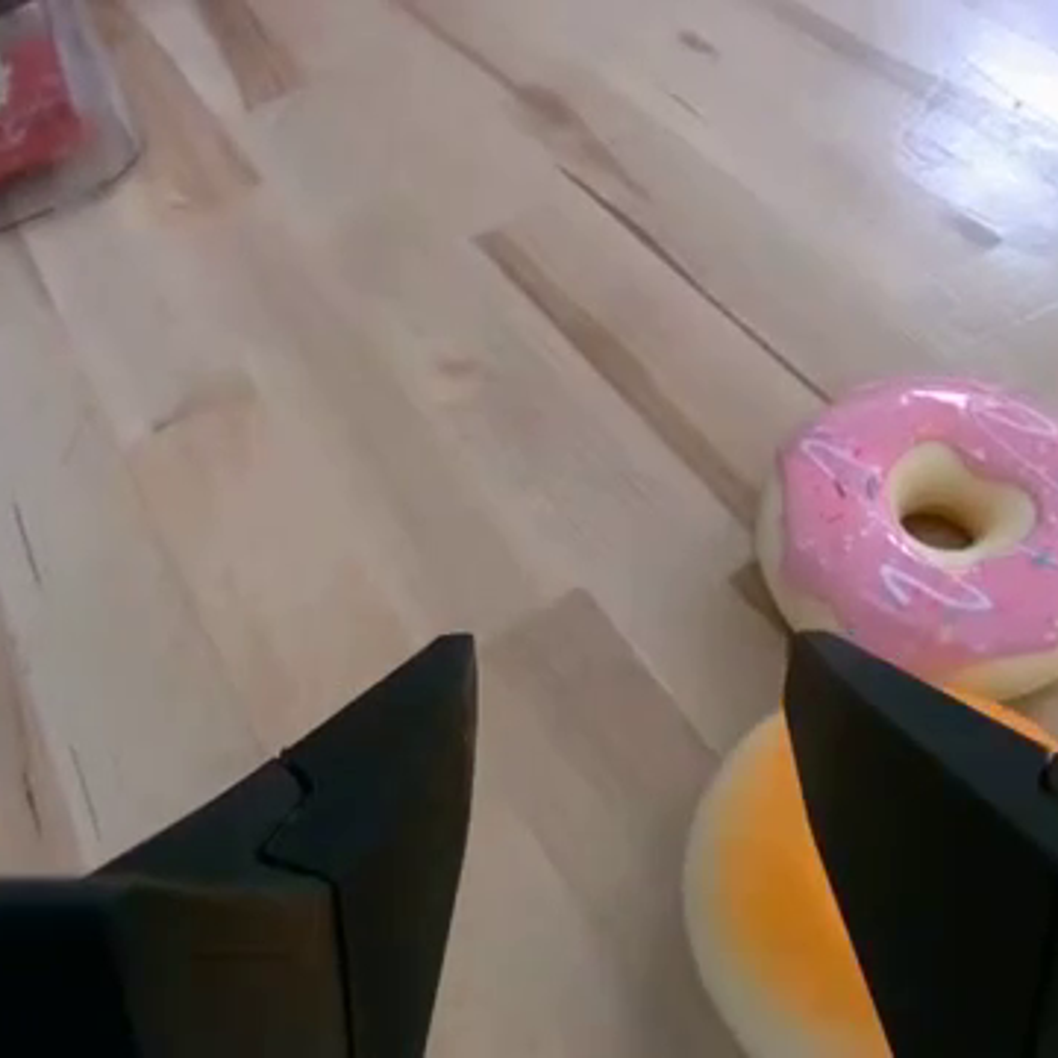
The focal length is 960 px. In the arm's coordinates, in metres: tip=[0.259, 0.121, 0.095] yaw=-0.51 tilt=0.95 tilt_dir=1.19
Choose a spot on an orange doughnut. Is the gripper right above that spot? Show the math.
Orange doughnut: at (786, 865)
Where the gripper would land: (698, 871)
Offset right in the image ~ 0.017 m
Offset up in the image ~ 0.000 m
Image right, in the arm's axes = (cos(yaw), sin(yaw)) = (cos(-0.51), sin(-0.51)) = (0.873, -0.488)
Image up, in the arm's axes = (-sin(yaw), cos(yaw)) = (0.488, 0.873)
Move = offset right * image right + offset up * image up = 0.017 * (0.873, -0.488) + 0.000 * (0.488, 0.873) = (0.015, -0.008) m
New position = tip + move = (0.259, 0.121) + (0.015, -0.008) = (0.274, 0.113) m
Distance to move = sqrt(0.015**2 + (-0.008)**2) = 0.017 m
Lined up (within 0.02 m)? 0.017 < 0.02, so yes
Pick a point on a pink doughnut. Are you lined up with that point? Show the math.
Pink doughnut: at (947, 527)
Where the gripper would land: (698, 871)
Offset right in the image ~ 0.066 m
Offset up in the image ~ 0.085 m
Image right, in the arm's axes = (cos(yaw), sin(yaw)) = (cos(-0.51), sin(-0.51)) = (0.873, -0.488)
Image up, in the arm's axes = (-sin(yaw), cos(yaw)) = (0.488, 0.873)
Move = offset right * image right + offset up * image up = 0.066 * (0.873, -0.488) + 0.085 * (0.488, 0.873) = (0.099, 0.042) m
New position = tip + move = (0.259, 0.121) + (0.099, 0.042) = (0.358, 0.163) m
Distance to move = sqrt(0.099**2 + 0.042**2) = 0.108 m
Lined up (within 0.02 m)? 0.108 >= 0.02, so no
